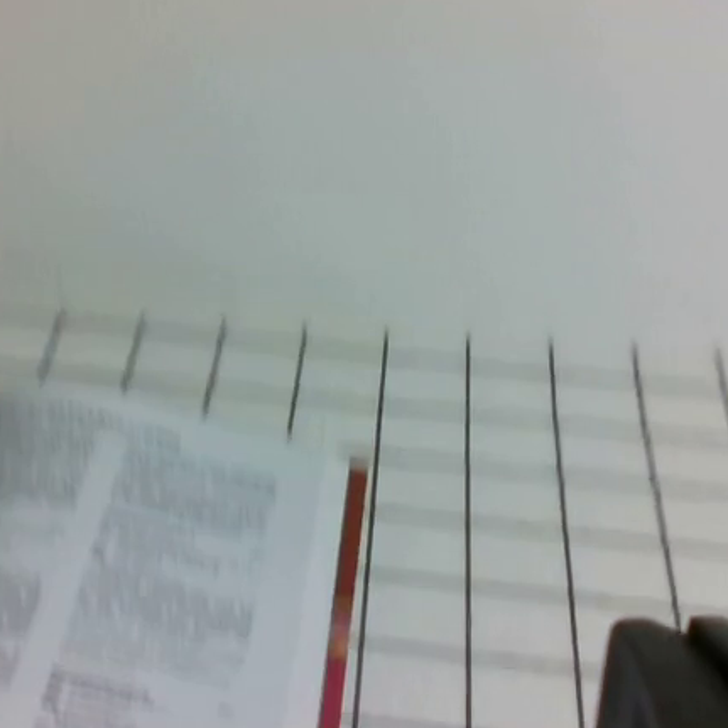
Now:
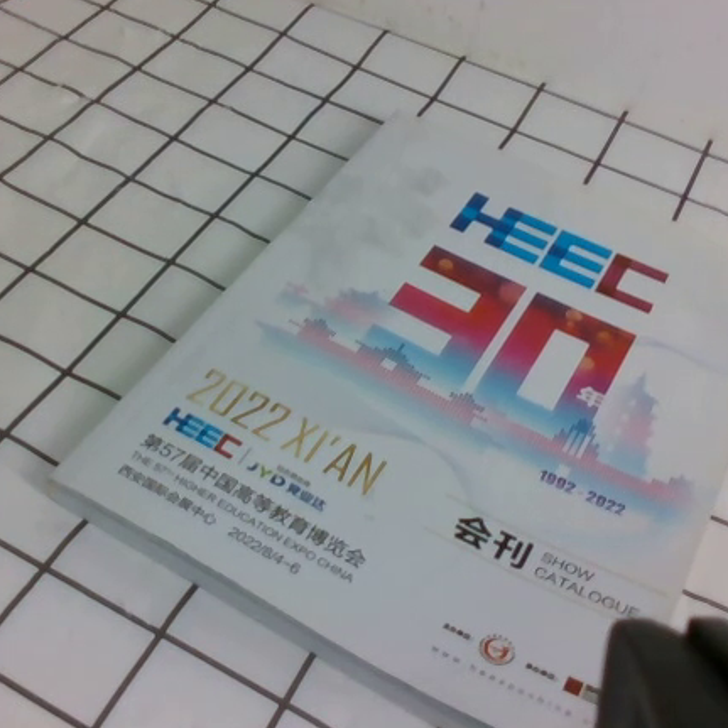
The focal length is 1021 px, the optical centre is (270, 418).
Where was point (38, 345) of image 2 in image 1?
out of view
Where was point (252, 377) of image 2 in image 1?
out of view
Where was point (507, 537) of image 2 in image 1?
out of view
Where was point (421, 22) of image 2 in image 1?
[21, 302]
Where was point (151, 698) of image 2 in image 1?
out of view
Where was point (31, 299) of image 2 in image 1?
out of view
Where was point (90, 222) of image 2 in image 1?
out of view
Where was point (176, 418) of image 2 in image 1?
out of view
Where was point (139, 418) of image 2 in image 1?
out of view
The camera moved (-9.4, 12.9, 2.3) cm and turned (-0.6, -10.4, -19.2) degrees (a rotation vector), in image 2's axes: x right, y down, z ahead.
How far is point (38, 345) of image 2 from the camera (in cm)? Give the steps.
In image 1: out of view, so can't triangulate
Estimated depth ≈ 43.4 cm
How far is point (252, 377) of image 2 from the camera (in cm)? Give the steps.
In image 1: out of view, so can't triangulate
Estimated depth ≈ 41.9 cm
